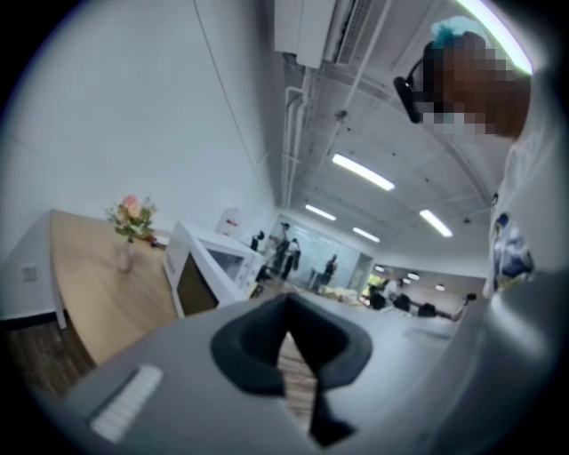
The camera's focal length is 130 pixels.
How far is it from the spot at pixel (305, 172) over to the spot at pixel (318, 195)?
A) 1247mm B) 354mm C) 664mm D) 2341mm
A)
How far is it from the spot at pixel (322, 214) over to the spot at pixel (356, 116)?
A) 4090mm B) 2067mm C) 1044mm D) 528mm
A)
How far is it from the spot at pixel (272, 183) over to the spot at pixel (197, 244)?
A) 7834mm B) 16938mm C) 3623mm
C)
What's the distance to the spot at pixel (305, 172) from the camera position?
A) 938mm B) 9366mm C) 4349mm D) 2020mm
C)
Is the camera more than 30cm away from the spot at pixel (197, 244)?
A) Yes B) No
A)
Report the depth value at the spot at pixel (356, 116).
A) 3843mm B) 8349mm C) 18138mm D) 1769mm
D)
